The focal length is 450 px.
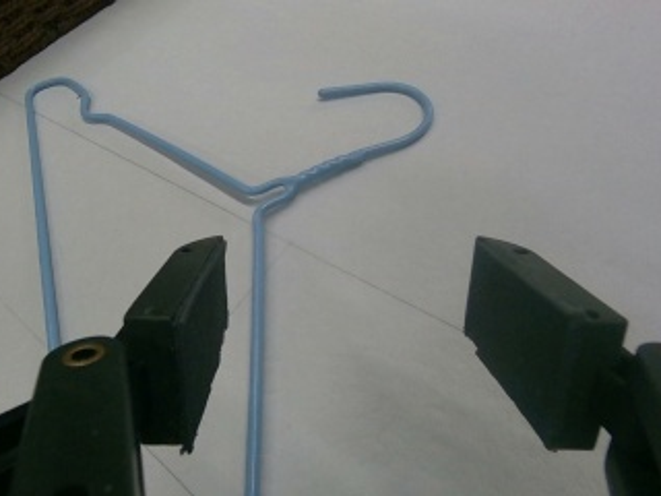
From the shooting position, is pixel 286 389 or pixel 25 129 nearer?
pixel 286 389

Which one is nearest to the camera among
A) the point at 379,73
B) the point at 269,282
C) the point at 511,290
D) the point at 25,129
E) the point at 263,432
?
the point at 511,290

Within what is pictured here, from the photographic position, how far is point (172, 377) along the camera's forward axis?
0.070m

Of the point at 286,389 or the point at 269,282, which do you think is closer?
the point at 286,389

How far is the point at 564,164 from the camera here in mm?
187

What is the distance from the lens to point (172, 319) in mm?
68

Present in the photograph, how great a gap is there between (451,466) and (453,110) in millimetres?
156

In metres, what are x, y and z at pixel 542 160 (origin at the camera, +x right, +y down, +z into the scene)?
(0.088, -0.036, 0.190)

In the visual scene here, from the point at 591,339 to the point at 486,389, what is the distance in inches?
3.12

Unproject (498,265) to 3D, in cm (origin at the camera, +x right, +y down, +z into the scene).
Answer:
(3.3, 0.3, 8.9)

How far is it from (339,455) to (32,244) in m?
0.181

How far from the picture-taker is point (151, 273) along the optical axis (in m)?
0.191

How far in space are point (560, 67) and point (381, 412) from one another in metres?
0.185

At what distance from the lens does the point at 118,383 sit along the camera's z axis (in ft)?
0.197

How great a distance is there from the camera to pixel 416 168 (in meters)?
0.200

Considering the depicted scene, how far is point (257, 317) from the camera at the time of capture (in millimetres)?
169

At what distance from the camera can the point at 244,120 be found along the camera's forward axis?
9.43 inches

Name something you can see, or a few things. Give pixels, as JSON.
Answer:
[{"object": "hanger", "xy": [172, 149]}]
